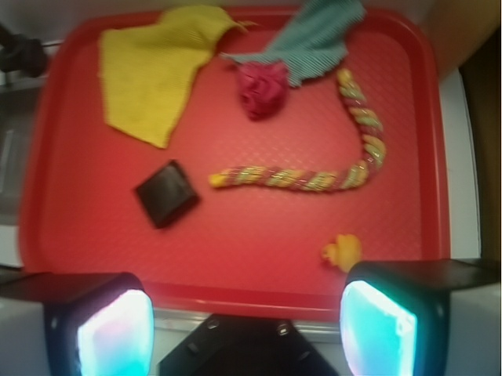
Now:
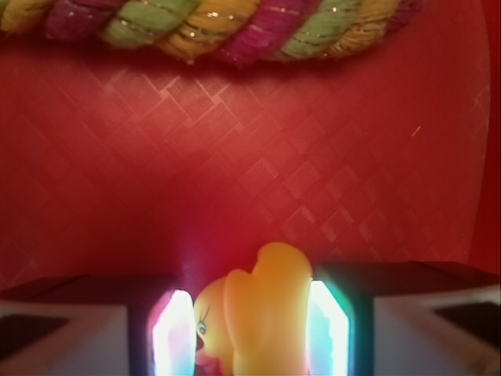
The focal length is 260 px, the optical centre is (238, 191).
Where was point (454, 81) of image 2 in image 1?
[401, 185]
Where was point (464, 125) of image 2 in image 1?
[408, 199]
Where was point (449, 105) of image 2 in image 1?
[399, 193]
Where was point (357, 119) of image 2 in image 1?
[365, 201]
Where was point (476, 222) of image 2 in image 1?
[422, 232]
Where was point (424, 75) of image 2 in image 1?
[388, 185]
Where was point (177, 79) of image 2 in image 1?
[314, 194]
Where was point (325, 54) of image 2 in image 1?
[351, 186]
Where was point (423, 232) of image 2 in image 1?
[397, 235]
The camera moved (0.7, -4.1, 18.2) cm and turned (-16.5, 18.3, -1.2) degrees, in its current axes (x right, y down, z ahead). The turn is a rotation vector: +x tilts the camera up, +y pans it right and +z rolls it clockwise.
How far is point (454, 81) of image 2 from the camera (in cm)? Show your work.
Same point in image 1: (401, 185)
Lens distortion: too large to triangulate
Depth by eye ≈ 7.0 cm
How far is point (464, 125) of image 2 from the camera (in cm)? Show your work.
Same point in image 1: (408, 199)
Lens distortion: too large to triangulate
Depth by eye ≈ 7.3 cm
